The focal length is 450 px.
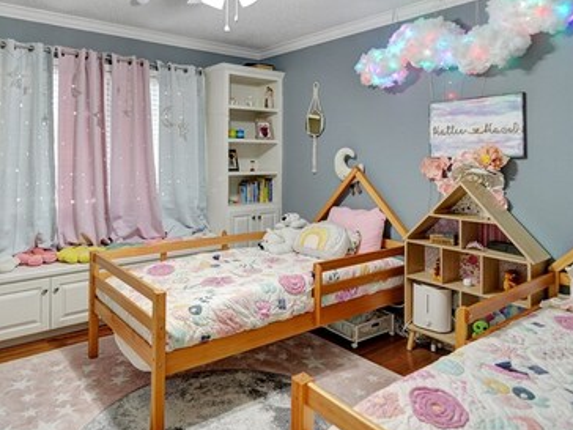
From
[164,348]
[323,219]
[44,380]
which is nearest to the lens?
[164,348]

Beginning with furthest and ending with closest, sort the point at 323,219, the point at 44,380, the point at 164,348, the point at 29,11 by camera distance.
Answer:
1. the point at 323,219
2. the point at 29,11
3. the point at 44,380
4. the point at 164,348

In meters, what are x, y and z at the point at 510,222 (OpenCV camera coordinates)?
(1.45, 0.05, 2.94)

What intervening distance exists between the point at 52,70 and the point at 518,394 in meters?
3.89

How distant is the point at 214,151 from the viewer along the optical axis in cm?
454

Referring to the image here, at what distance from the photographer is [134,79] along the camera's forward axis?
13.1 ft

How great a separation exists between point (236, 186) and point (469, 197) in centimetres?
248

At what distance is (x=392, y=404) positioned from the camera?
159cm

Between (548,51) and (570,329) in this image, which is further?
(548,51)

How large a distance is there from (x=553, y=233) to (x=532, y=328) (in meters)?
0.90

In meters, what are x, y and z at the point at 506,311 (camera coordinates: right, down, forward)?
(1.50, 0.66, 3.12)

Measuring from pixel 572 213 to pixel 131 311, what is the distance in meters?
2.70

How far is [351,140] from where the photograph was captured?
13.5 ft

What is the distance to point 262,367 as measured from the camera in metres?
3.05

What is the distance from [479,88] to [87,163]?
3185mm

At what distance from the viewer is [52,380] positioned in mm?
2827

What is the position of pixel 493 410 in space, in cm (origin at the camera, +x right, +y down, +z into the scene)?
(70, 66, 155)

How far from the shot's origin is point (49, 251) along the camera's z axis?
3637mm

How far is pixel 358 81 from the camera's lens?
13.1ft

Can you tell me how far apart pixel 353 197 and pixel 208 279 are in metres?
1.77

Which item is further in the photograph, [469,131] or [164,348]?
[469,131]

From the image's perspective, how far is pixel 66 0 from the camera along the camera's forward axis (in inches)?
129

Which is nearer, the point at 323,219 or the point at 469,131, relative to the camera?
the point at 469,131
